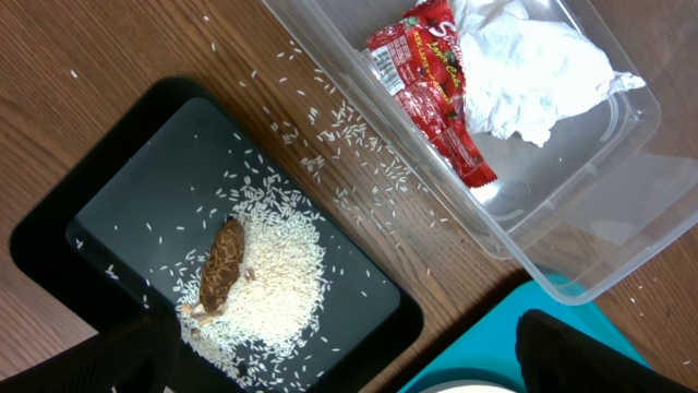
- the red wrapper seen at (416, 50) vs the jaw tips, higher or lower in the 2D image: Higher.
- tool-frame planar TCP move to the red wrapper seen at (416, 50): Right: 4.5 centimeters and up: 5.6 centimeters.
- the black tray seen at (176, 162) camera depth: 28.1 centimeters.
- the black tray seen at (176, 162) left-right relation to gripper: Left.
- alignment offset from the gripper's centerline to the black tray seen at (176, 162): Left: 13.9 centimeters and down: 2.6 centimeters.
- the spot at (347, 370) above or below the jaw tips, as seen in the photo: Below.
